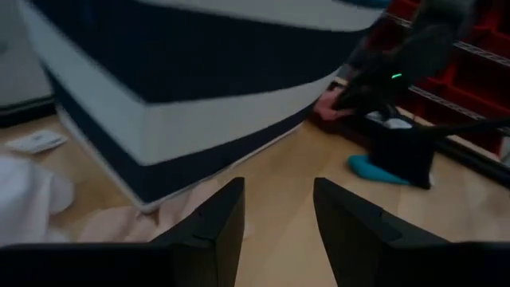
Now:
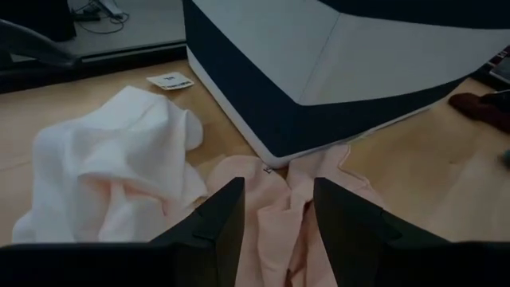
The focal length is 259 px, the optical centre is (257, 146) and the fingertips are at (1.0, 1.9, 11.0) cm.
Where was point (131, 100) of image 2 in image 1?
out of view
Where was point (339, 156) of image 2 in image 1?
[204, 193]
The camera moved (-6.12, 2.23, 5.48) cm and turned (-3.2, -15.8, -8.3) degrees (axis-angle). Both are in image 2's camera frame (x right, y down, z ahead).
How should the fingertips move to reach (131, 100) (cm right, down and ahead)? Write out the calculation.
In image 1: out of view, so can't triangulate
Depth by eye ≈ 24.0 cm
Right of the camera = (x − centre x) × depth ÷ focal length = (131 − 257) × 24.0 ÷ 259 = -11.7 cm
Down from the camera = (y − centre y) × depth ÷ focal length = (100 − 146) × 24.0 ÷ 259 = -4.3 cm
From the fingertips = (right, down, depth) − fingertips = (-11.7, -4.3, 24.0) − (1.0, 1.9, 11.0) = (-12.7, -6.2, 13.0) cm
Would closing now pinch that exact spot? no
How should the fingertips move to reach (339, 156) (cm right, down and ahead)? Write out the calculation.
In image 1: (204, 193)
Lens distortion: small
Corrected for the turn = (204, 193) rotated by (3.2, 15.8, 8.3) degrees = (271, 175)
Shift in x = 271 − 339 = -68 px
Pixels from centre = 271 − 257 = 14 px
Depth = (focal length × move right − pixels from centre × move ahead) ÷ shift = (259 × (-6.12) − 14 × 5.48) ÷ (-68) = (-1585.08 − 76.72) ÷ (-68) = -1661.8 ÷ (-68) = 24.4 cm
Right of the camera = (x − centre x) × depth ÷ focal length = (339 − 257) × 24.4 ÷ 259 = 7.7 cm
Down from the camera = (y − centre y) × depth ÷ focal length = (156 − 146) × 24.4 ÷ 259 = 0.9 cm
From the fingertips = (right, down, depth) − fingertips = (7.7, 0.9, 24.4) − (1.0, 1.9, 11.0) = (6.7, -1.0, 13.4) cm
Would closing now pinch that exact spot? no
